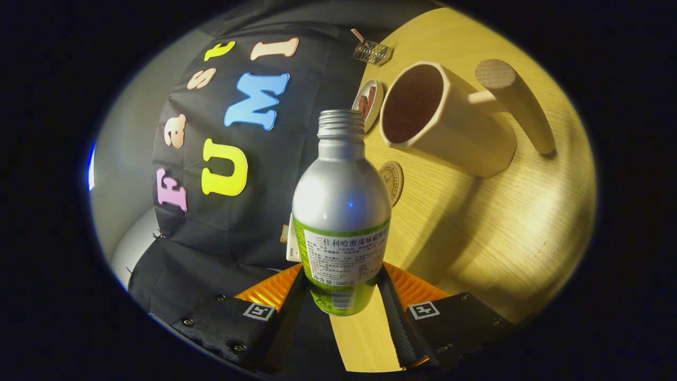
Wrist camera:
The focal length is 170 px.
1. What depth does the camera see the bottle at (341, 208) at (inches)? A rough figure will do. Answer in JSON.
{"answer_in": 3}
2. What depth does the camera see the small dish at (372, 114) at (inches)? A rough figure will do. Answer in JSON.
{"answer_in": 16}
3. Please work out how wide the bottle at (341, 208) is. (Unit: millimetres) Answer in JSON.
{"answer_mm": 56}
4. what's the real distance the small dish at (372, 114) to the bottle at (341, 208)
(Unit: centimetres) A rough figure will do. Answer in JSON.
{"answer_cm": 41}
